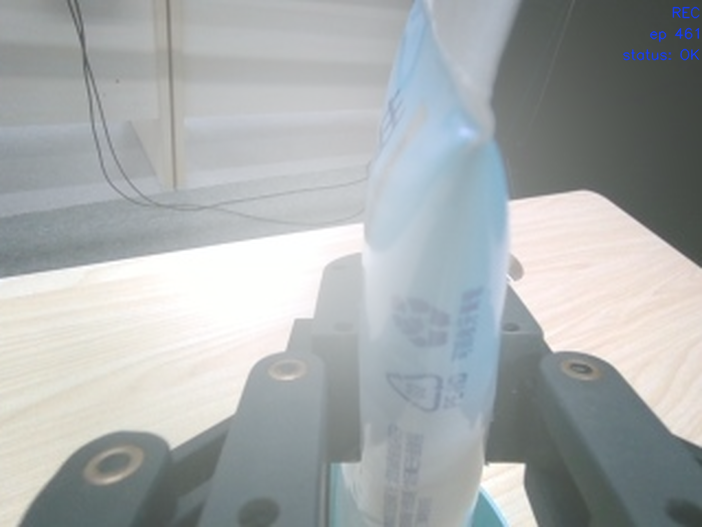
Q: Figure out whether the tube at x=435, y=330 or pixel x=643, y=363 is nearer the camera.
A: the tube at x=435, y=330
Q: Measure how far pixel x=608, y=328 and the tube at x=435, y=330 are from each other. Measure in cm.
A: 41.7 centimeters
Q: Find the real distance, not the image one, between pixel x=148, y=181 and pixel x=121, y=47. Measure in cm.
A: 44.7 centimeters
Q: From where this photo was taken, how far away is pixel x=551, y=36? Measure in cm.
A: 127.5 centimeters
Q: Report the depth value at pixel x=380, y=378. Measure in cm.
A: 6.6 centimeters
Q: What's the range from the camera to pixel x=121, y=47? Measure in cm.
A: 117.7 centimeters
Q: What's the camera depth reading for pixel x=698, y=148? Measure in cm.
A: 103.9 centimeters
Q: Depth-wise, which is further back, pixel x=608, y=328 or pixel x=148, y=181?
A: pixel x=148, y=181
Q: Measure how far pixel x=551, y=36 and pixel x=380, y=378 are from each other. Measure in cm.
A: 146.9 centimeters
